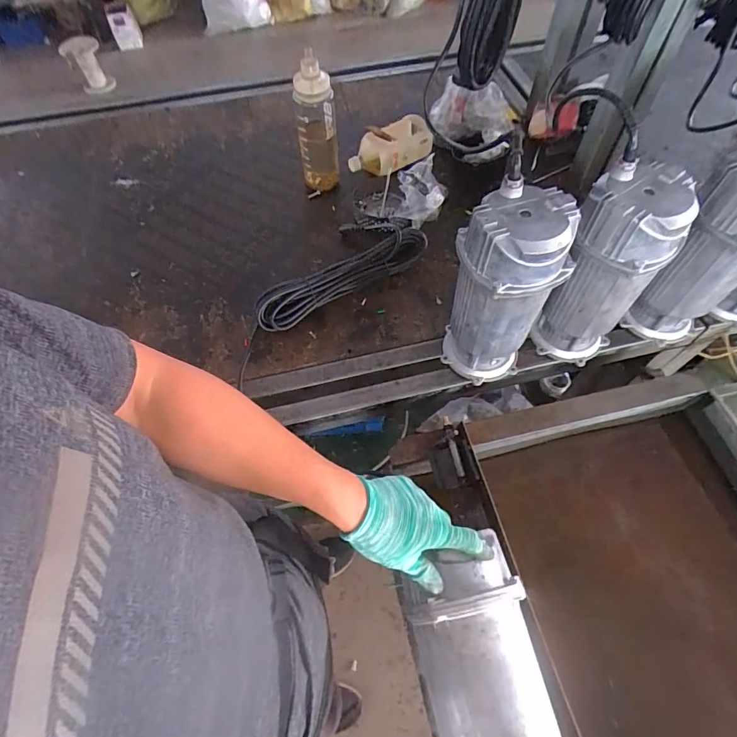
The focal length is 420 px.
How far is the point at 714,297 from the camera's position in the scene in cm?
64.2

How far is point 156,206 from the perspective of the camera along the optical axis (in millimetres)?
1037

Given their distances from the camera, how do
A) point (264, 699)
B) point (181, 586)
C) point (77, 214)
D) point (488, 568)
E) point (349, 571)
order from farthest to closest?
point (349, 571) → point (77, 214) → point (488, 568) → point (264, 699) → point (181, 586)

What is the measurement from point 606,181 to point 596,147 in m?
0.504

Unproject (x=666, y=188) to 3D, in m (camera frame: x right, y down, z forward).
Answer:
(0.364, -0.220, 0.515)

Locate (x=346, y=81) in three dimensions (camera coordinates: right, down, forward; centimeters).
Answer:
(-6.8, -87.3, 128.4)

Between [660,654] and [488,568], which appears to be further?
[660,654]

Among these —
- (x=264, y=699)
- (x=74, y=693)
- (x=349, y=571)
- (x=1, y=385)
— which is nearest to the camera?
(x=74, y=693)

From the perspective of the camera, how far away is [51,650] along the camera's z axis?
180mm

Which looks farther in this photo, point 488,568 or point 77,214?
point 77,214

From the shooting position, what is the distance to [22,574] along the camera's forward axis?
0.584 feet

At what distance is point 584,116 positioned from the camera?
102.5 centimetres

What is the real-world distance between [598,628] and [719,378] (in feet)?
4.634

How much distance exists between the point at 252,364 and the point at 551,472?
1.869ft

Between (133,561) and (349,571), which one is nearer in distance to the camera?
(133,561)

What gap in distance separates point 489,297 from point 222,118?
1095mm

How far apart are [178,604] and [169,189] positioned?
1100mm

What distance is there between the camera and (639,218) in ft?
1.612

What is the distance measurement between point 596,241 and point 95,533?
0.593 meters

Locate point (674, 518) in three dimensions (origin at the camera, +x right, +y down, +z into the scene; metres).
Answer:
(0.491, 0.239, 0.675)

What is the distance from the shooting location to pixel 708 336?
802mm

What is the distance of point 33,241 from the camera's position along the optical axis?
3.089 feet

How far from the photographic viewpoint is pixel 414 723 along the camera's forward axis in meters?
1.136
